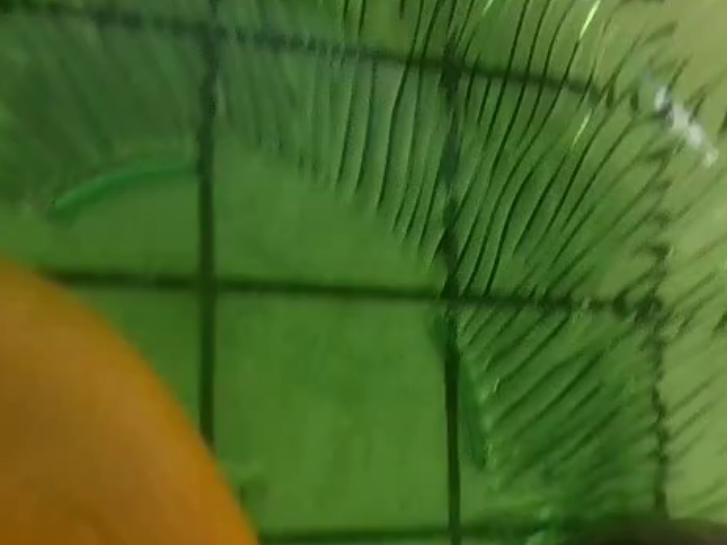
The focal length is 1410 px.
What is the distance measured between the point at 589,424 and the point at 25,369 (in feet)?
0.449

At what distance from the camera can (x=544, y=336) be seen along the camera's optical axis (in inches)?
10.40

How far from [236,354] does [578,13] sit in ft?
0.279

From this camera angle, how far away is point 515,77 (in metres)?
0.257

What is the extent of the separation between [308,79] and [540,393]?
2.82 inches

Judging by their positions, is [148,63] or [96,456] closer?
[96,456]

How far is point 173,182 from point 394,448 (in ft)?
0.199

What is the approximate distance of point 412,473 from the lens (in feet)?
0.815

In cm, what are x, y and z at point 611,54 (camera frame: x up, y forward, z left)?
(3.8, 26.0, -4.3)

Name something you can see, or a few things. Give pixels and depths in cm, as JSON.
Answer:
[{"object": "plate", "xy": [485, 201], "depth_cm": 26.0}]

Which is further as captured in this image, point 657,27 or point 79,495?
point 657,27

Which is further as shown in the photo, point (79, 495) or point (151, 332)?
point (151, 332)

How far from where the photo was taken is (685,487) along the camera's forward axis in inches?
10.73

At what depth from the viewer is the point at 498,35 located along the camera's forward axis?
254 mm

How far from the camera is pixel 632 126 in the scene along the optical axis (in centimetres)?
26.5

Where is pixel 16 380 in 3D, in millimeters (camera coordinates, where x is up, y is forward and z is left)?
(-12, 155, 39)

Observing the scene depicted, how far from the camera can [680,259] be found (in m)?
0.272

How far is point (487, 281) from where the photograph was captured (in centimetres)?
26.0
